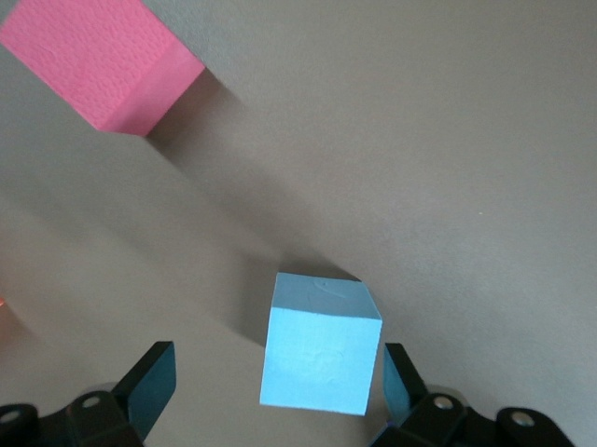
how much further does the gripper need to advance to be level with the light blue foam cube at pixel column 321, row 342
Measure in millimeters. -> 30 millimeters
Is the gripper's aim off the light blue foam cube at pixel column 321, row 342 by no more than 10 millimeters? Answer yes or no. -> No
